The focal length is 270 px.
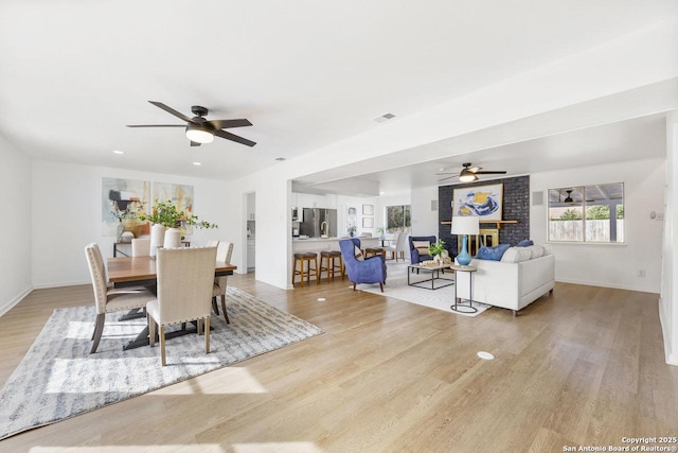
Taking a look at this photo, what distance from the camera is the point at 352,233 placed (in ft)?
29.1

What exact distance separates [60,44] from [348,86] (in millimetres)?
2124

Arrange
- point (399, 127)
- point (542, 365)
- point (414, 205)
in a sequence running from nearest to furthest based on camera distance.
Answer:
point (542, 365) < point (399, 127) < point (414, 205)

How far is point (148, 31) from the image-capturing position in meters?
1.80

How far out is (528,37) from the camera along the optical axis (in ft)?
6.15

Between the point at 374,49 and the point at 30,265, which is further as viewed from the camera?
the point at 30,265

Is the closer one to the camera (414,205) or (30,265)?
(30,265)

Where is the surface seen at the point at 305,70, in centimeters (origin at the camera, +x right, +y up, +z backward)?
(-28, 130, -227)

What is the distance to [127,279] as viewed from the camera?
2406 millimetres

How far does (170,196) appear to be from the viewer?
6.52 metres

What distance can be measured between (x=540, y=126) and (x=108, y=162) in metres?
7.06

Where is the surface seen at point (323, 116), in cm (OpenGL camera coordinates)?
(-18, 129, -318)

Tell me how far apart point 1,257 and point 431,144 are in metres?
5.92

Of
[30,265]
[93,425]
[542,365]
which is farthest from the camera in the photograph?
[30,265]

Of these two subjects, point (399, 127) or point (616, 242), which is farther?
point (616, 242)

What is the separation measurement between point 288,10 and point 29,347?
382 centimetres

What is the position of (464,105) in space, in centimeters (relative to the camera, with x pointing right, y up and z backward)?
(124, 120, -270)

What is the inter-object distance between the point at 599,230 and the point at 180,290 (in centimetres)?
737

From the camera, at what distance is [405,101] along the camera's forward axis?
282 centimetres

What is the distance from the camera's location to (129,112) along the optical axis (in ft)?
9.96

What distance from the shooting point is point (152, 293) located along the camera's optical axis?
2.98 meters

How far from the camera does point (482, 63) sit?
2.16m

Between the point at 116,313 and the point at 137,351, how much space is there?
1667mm
